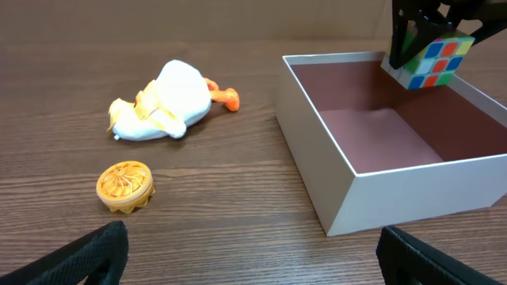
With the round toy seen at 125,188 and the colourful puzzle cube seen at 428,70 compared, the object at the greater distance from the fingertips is the colourful puzzle cube.
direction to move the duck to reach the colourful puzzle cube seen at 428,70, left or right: right
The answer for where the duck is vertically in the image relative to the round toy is up.
